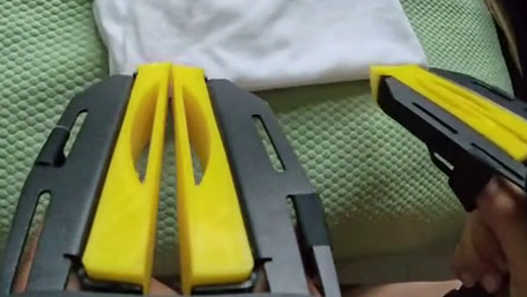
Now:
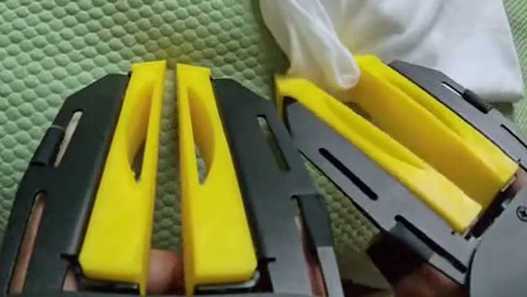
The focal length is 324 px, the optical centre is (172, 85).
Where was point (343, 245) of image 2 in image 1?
hidden
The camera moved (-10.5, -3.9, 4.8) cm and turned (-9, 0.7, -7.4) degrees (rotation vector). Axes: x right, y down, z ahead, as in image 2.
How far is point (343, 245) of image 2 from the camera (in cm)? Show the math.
Match in image 1: hidden, so can't triangulate
Depth by eye: about 18.7 cm
